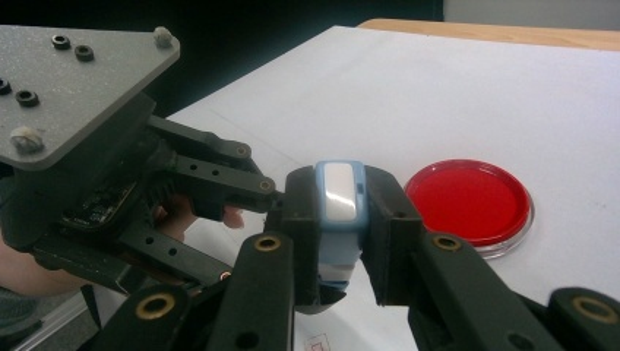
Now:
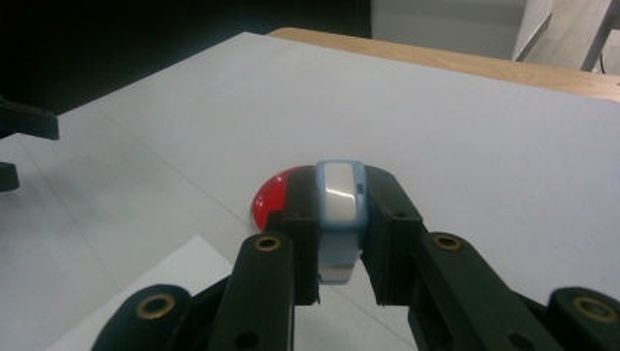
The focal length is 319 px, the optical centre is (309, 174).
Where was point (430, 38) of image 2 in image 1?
[513, 22]
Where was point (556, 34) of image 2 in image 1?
out of view
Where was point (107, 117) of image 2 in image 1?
[218, 114]
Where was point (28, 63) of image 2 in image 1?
hidden
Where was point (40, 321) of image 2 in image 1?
hidden
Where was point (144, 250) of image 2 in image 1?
hidden
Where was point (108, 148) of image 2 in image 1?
hidden
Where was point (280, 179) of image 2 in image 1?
[426, 174]
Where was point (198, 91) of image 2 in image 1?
[302, 86]
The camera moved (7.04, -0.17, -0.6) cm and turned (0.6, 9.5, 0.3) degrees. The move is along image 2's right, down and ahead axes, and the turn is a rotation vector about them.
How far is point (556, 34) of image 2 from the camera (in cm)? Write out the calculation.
Same point in image 1: out of view, so can't triangulate
Depth ~ 176.7 cm
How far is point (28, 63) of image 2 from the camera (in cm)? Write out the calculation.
Same point in image 1: hidden, so can't triangulate
Depth ~ 47.9 cm
